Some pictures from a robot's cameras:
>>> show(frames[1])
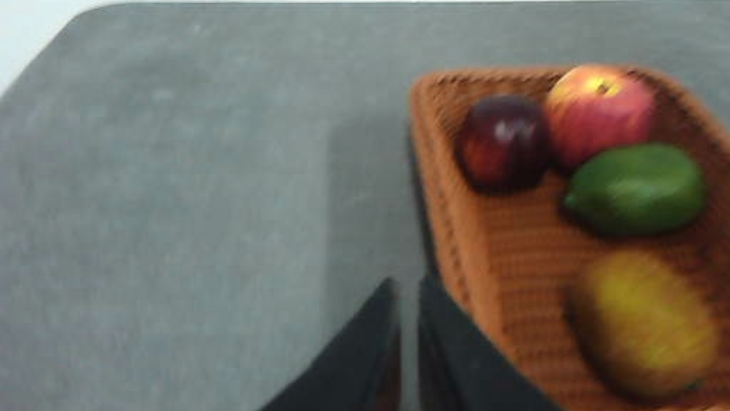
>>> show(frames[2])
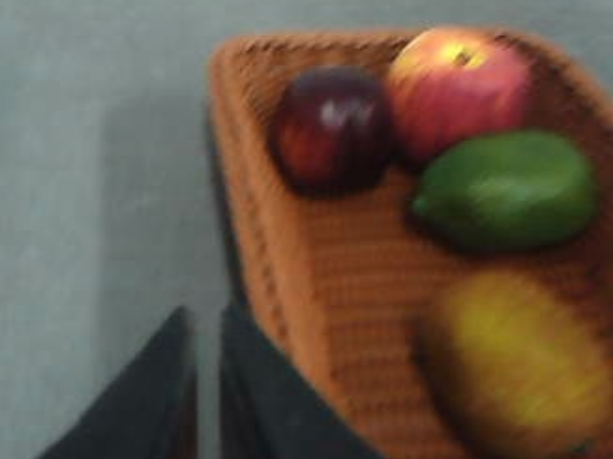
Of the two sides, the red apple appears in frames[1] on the right.
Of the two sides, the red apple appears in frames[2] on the right.
